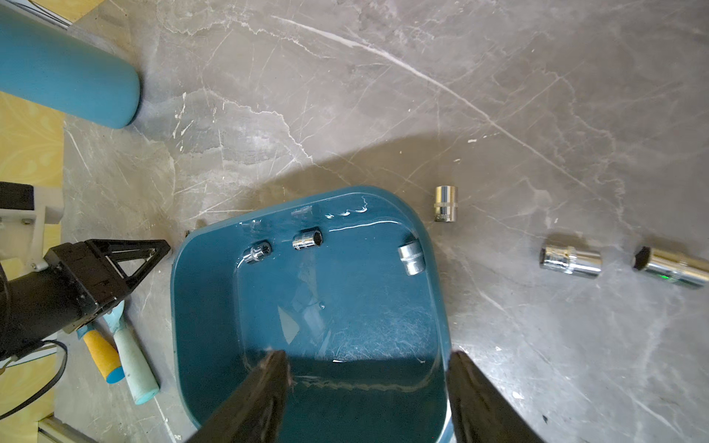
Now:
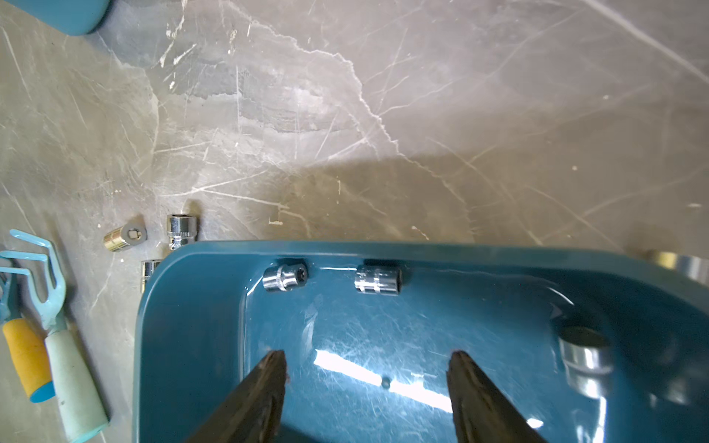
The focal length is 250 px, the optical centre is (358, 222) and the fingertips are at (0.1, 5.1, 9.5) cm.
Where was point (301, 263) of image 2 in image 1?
[265, 242]
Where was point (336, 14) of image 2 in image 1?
[271, 88]
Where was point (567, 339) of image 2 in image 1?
[400, 246]
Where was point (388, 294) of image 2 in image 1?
[312, 247]
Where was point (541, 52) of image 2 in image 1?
[376, 91]
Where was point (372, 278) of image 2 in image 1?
[301, 239]
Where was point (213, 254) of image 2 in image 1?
[210, 232]
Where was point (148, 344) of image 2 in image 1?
[178, 309]
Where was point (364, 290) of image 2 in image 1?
[299, 248]
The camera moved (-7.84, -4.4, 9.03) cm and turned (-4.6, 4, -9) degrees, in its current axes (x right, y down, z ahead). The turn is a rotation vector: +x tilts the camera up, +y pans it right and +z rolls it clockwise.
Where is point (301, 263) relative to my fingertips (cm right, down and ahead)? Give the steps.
Match in image 1: (265, 242)
Lens distortion: small
Without the rotation = (265, 242) rotated by (4.6, -4, 9) degrees = (244, 206)
Parallax in x = 244 - 301 = -57 px
Pixels from centre = 244 - 358 = -114 px
Depth = (focal length × move right - pixels from centre × move ahead) / parallax = (250 × (-7.84) - (-114) × 9.03) / (-57) = (-1960 - (-1029.42)) / (-57) = -930.58 / (-57) = 16.3 cm
Right of the camera ≈ -3.7 cm
Down from the camera ≈ 2.5 cm
From the fingertips = (right, down, depth) - fingertips = (-3.7, 2.5, 16.3) - (0.1, 5.1, 9.5) = (-3.8, -2.6, 6.8) cm
Is that point where the fingertips would close? no
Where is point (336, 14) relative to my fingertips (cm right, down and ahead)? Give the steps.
Match in image 1: (271, 88)
Lens distortion: small
Without the rotation = (271, 88) rotated by (4.6, -4, 9) degrees = (272, 43)
Parallax in x = 272 - 336 = -64 px
Pixels from centre = 272 - 358 = -86 px
Depth = (focal length × move right - pixels from centre × move ahead) / parallax = (250 × (-7.84) - (-86) × 9.03) / (-64) = (-1960 - (-776.58)) / (-64) = -1183.42 / (-64) = 18.5 cm
Right of the camera ≈ -1.6 cm
Down from the camera ≈ -14.4 cm
From the fingertips = (right, down, depth) - fingertips = (-1.6, -14.4, 18.5) - (0.1, 5.1, 9.5) = (-1.7, -19.5, 9.0) cm
Is that point where the fingertips would close? no
